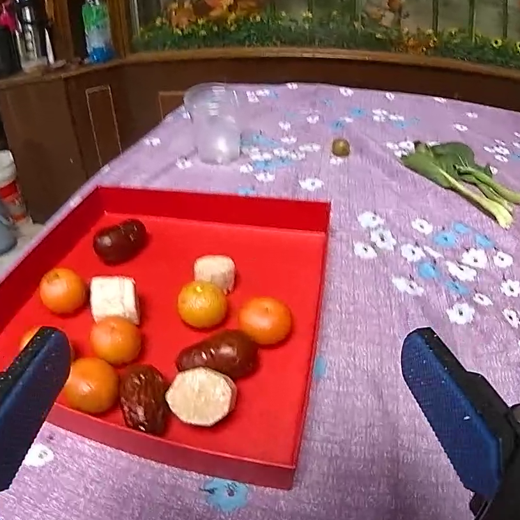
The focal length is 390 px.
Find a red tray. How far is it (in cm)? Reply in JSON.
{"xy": [275, 241], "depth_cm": 34.5}
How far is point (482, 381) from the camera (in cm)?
7.4
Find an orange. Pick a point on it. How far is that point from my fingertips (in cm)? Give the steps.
Where the fingertips would meet: at (236, 317), depth: about 13.1 cm
Orange: at (200, 301), depth: about 25.1 cm
Forward = object depth - fingertip depth = 25.1 - 13.1 = 12.0 cm
Right of the fingertips: about -2.3 cm
Down from the fingertips: about 2.2 cm
Straight-line distance = sqrt(forward^2 + right^2 + down^2) = sqrt(12.0^2 + (-2.3)^2 + 2.2^2) = 12.4 cm
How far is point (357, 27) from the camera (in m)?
1.272
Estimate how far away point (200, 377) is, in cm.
19.1
